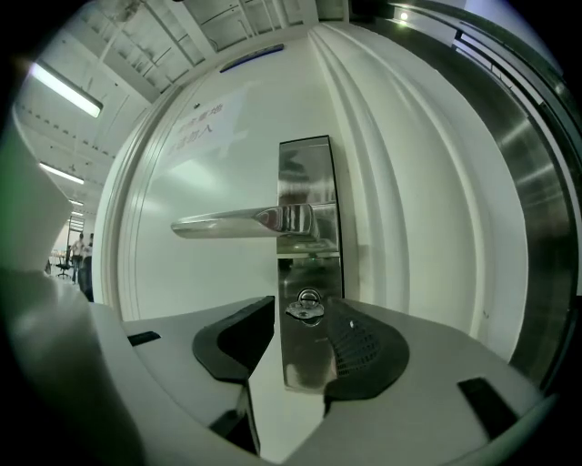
Locate the steel lock plate and estimate the distance from the camera (millimeters). (307, 182), 141 mm
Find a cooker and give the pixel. not visible
Locate a small silver key and estimate the distance from the camera (millimeters). (307, 307), 116 mm
i need the depth for the spot at (355, 128)
Report lengths in millimeters. 123
